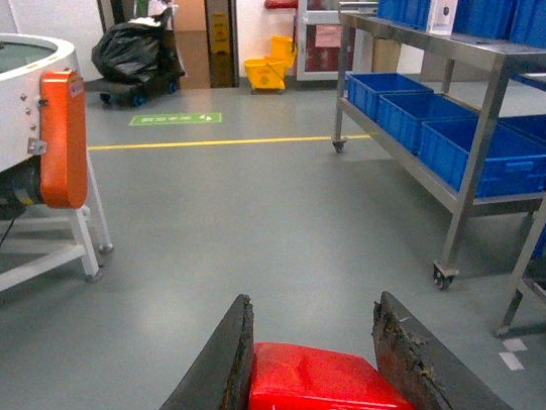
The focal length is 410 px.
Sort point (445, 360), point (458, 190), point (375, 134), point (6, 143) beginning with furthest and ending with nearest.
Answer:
point (375, 134) → point (458, 190) → point (6, 143) → point (445, 360)

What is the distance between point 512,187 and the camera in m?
1.49

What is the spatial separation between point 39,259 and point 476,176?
63.23 inches

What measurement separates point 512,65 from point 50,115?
1408 mm

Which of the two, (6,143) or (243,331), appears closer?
(243,331)

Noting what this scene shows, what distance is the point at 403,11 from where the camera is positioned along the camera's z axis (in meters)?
2.08

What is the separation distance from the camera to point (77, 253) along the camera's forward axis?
1592mm

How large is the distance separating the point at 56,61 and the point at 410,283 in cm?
156.6

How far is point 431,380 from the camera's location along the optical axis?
0.07 m

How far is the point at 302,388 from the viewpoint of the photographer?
0.08 metres

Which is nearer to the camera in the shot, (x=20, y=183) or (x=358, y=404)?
(x=358, y=404)

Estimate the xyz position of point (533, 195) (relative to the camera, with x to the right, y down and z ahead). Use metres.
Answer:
(0.973, -0.035, 1.501)

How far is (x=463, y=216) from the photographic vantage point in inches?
57.35

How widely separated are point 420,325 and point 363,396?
0.059 feet

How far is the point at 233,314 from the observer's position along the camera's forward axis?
0.09 m

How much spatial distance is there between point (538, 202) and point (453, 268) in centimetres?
39.0

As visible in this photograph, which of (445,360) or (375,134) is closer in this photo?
(445,360)

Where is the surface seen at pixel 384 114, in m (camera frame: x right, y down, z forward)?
(0.579, -0.471, 2.132)

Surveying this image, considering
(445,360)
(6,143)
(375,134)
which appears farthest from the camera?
(375,134)

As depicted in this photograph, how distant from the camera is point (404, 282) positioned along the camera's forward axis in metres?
1.67

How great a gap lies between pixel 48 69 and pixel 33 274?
2.397 feet

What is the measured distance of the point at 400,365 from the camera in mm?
79

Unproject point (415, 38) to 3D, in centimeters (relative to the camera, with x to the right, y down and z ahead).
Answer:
(59.5, -69.5, 171.4)
